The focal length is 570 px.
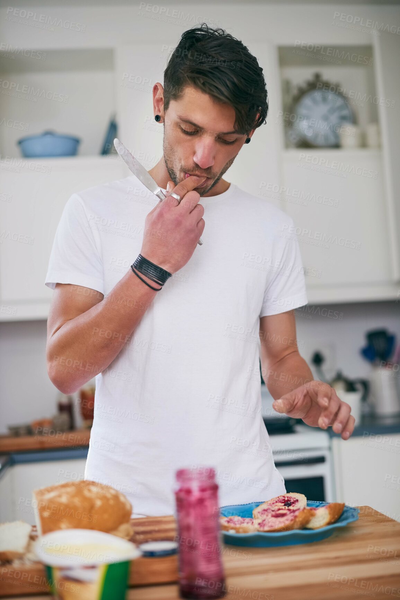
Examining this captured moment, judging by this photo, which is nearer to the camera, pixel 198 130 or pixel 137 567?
pixel 137 567

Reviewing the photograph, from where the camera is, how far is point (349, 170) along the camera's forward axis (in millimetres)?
2668

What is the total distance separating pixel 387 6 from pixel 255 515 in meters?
2.66

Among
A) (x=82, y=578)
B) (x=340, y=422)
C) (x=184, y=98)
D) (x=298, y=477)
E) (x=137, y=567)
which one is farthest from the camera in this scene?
(x=298, y=477)

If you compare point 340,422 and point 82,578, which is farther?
point 340,422

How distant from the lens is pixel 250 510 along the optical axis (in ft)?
2.84

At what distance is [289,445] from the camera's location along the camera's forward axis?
232 cm

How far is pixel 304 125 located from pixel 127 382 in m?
2.05

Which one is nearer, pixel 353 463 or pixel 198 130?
pixel 198 130

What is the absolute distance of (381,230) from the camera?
2.68 meters

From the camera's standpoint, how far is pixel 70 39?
2.54m

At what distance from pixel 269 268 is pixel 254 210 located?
0.15m

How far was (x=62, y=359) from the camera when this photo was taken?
102cm

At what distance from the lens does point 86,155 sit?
2.83 meters

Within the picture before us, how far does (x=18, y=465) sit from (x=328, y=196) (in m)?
1.78

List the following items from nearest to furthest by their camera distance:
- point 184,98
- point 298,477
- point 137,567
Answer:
1. point 137,567
2. point 184,98
3. point 298,477

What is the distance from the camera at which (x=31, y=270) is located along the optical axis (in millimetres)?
2502

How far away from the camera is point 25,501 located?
7.41 feet

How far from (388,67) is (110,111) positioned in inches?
52.6

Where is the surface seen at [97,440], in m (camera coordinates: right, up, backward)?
(-0.20, -0.27, -1.11)

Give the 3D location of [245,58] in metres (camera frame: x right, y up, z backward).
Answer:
(0.09, 0.47, -1.10)

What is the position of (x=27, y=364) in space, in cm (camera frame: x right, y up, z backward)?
(-84, -31, -280)

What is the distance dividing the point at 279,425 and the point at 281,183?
1.07 m
